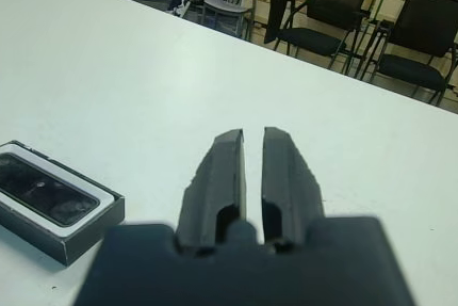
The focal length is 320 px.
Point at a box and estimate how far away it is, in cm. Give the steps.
Position in the image: (17, 167)
Edges: (12, 232), (56, 161)
Size in the image = sqrt((56 - 12)**2 + (232 - 161)**2) = 84 px
True size ~ 5.4 cm
Depth = focal length * true size / size in the image = 320 * 5.4 / 84 = 20.6 cm
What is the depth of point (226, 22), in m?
3.15
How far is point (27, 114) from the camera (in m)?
0.31
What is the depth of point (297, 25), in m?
2.92
